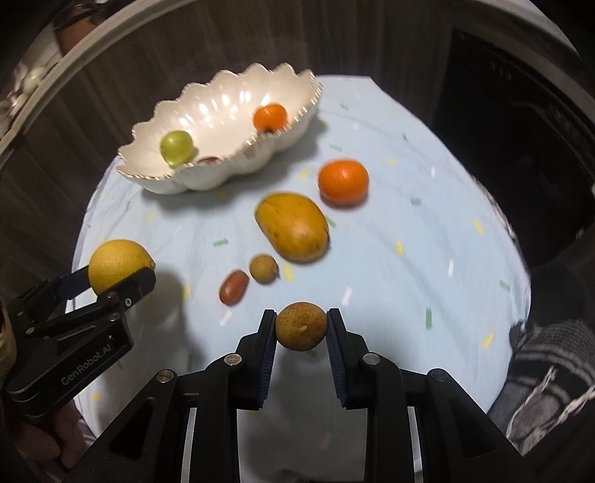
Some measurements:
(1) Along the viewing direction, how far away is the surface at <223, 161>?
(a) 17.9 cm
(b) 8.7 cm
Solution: a
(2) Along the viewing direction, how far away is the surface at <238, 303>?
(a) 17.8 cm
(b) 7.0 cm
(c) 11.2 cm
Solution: a
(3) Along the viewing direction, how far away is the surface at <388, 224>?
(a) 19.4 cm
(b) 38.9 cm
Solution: a
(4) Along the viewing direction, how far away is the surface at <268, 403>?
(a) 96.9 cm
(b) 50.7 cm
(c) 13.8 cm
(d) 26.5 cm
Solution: c
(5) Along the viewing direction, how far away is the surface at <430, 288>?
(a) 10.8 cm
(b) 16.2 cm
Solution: b
